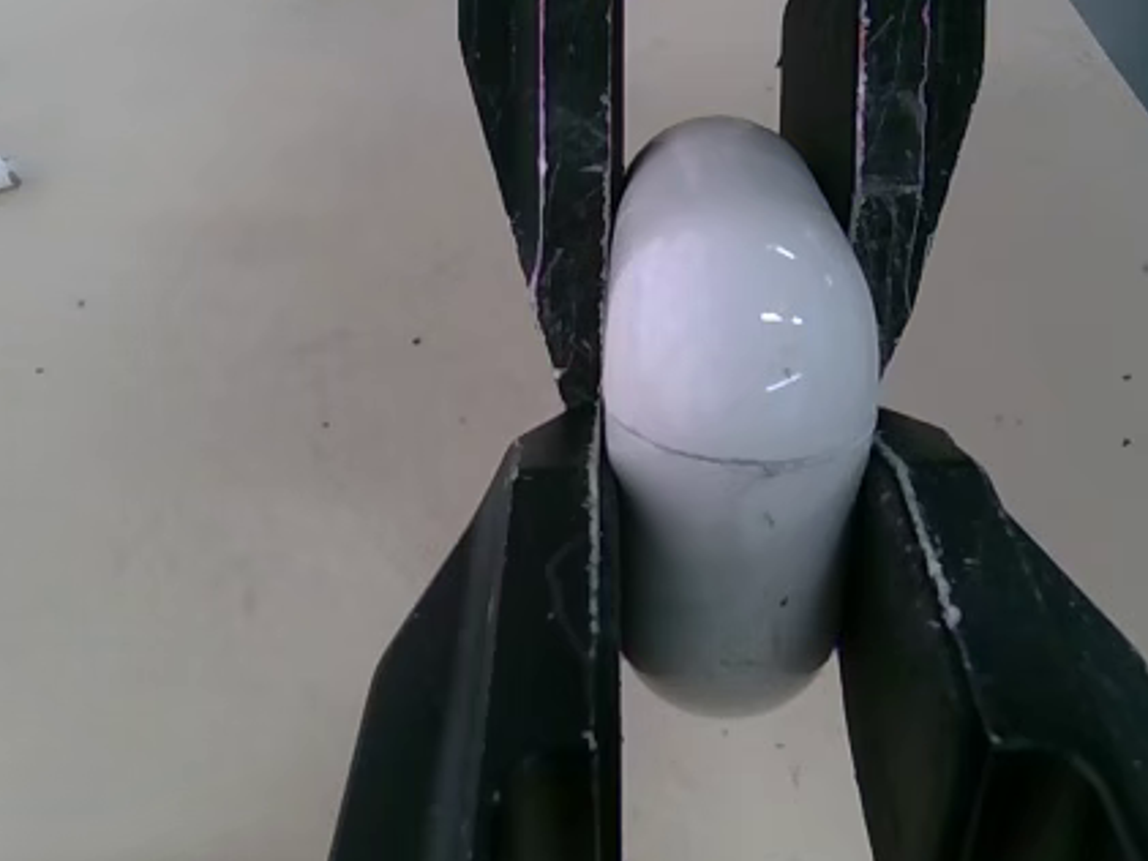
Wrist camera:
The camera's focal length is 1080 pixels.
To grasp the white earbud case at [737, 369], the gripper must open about 1.9 cm.
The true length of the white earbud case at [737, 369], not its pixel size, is 5.0 cm.
